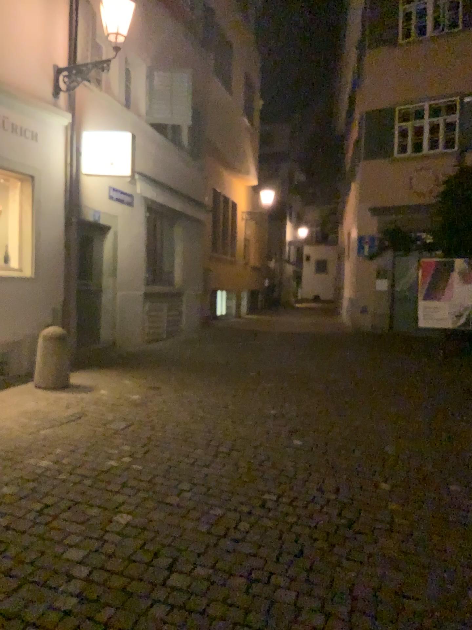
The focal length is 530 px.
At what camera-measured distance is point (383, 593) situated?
259cm

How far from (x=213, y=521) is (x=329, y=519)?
0.73 m

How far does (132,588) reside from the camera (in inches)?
96.8

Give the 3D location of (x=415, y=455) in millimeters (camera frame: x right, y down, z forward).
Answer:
(1560, 1271, 4605)

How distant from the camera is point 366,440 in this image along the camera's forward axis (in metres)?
4.90

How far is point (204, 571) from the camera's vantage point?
8.64 ft

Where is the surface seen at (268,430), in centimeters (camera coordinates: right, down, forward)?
(31, 114, 496)

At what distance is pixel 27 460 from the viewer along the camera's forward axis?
384cm

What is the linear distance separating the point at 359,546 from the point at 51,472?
2.07 metres

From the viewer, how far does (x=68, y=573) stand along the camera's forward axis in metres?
2.54

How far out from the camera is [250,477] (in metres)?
3.83

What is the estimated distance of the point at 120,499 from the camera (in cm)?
332

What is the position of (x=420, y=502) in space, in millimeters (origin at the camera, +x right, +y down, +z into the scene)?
(1281, 1339, 3682)

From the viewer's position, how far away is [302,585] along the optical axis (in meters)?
2.58
